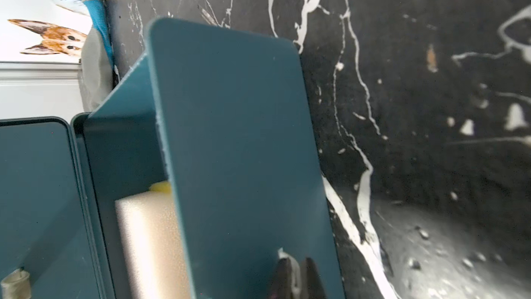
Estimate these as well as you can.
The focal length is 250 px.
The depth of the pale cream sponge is 7.0 inches.
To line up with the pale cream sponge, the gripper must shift left.
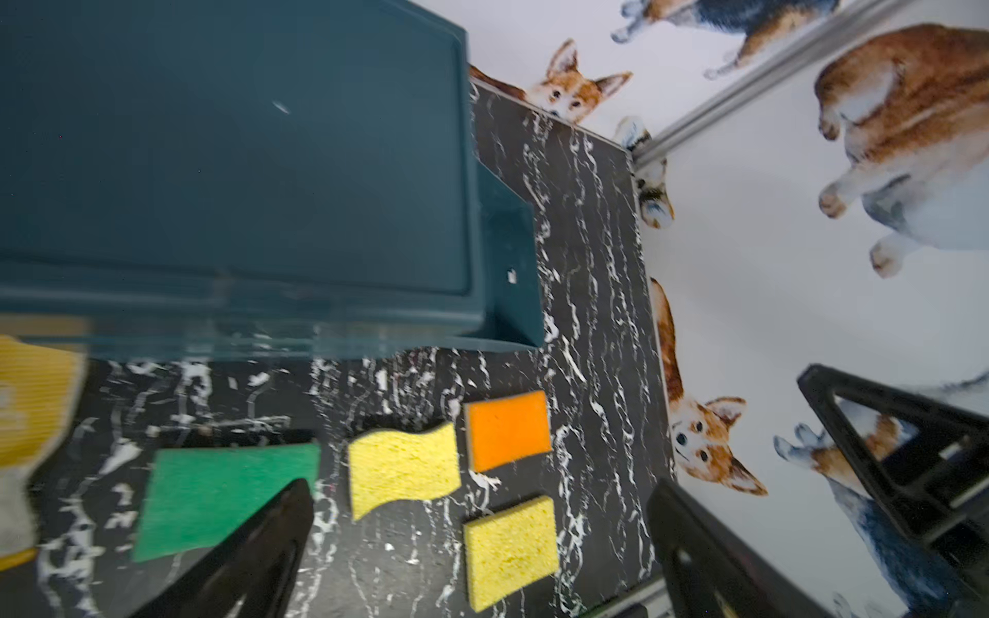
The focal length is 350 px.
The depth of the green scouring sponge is 10.6 inches.
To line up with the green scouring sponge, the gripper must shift left.
